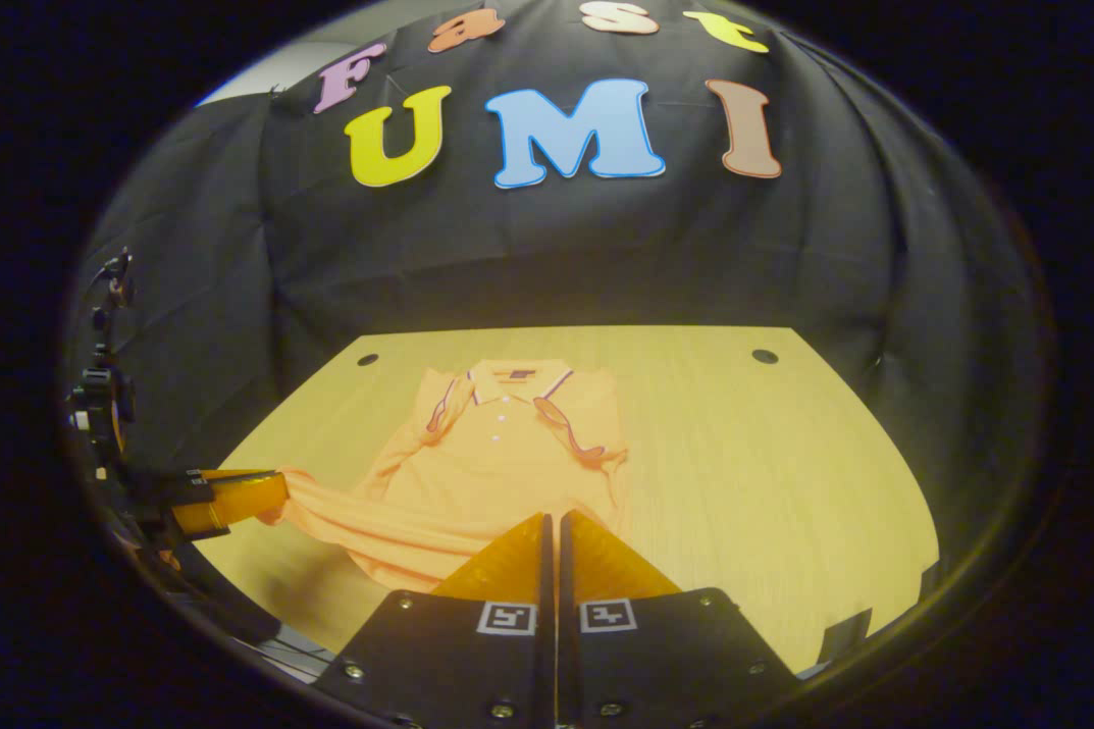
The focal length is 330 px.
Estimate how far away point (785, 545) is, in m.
0.217
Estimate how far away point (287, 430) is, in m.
0.436
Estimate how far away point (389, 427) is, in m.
0.440
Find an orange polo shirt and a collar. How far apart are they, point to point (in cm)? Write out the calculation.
Orange polo shirt: pixel (504, 452), depth ≈ 38.9 cm
Collar: pixel (490, 373), depth ≈ 53.8 cm
Offset in the image plane ≈ 11.9 cm
Depth offset = 53.8 - 38.9 = 14.9 cm
Total distance = √(offset in the image plane² + depth offset²) = √(11.9² + 14.9²) = 19.1 cm
